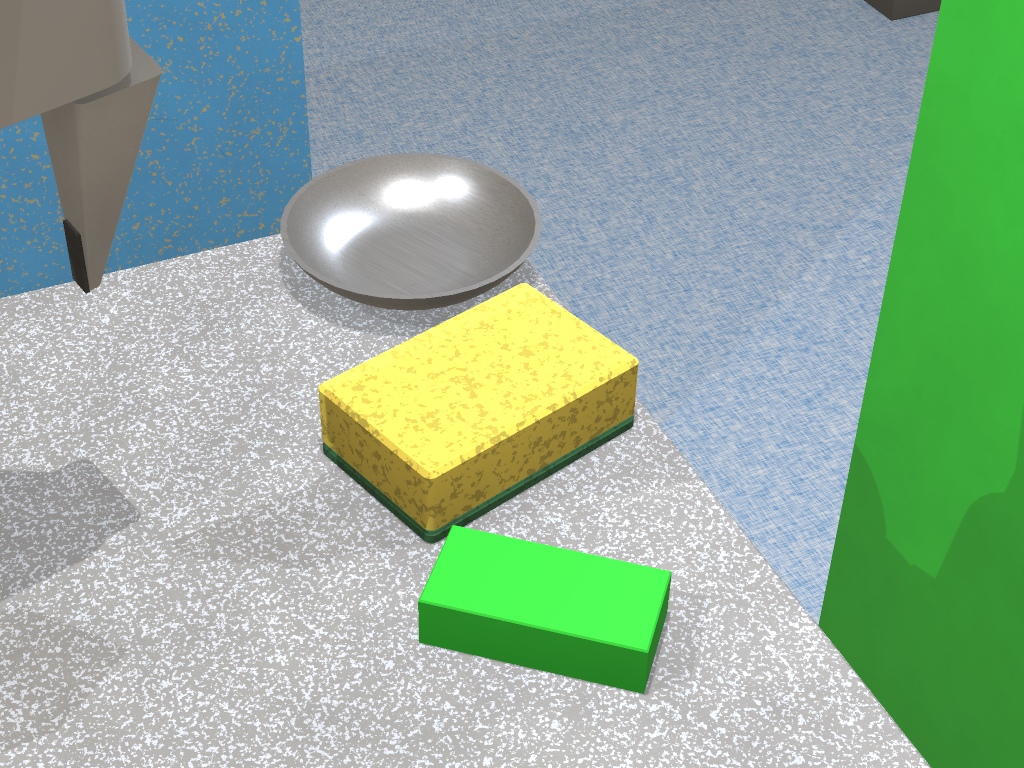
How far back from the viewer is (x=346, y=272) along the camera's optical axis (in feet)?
2.589

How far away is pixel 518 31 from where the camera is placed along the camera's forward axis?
282.5 centimetres

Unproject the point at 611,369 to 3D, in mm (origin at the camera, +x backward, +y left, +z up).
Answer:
(-681, -41, 6)

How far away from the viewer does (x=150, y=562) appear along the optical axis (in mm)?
644

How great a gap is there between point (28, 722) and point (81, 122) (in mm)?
219

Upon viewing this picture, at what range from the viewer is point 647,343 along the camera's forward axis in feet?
7.079

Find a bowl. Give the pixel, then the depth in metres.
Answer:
(411, 229), 0.818 metres

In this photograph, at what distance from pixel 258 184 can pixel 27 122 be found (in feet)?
0.565

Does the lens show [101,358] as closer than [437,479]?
No

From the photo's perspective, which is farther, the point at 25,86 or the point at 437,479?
the point at 437,479

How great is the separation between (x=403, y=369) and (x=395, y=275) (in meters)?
0.119

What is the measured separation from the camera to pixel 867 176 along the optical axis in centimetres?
248.3

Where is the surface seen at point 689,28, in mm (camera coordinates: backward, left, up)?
(-2843, -306, 614)

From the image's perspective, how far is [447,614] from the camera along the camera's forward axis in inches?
23.58

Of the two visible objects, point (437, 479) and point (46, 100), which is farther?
point (437, 479)

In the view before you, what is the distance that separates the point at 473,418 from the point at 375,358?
0.183 feet

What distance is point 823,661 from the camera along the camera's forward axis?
61.0cm

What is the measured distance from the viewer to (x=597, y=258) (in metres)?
2.305
